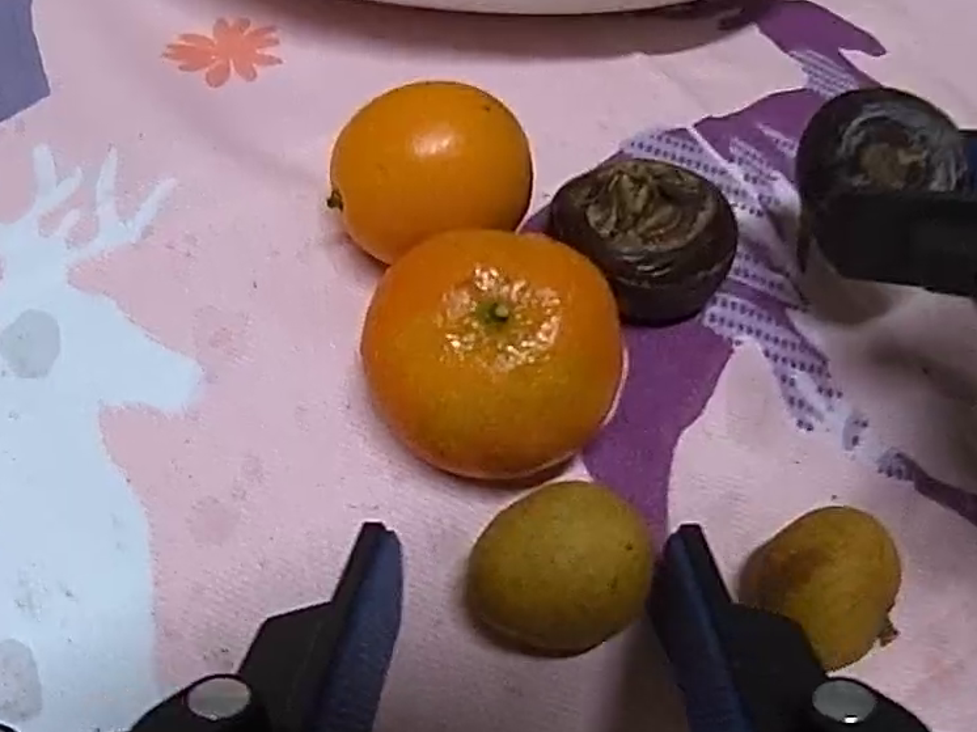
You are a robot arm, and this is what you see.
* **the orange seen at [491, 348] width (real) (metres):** 0.042
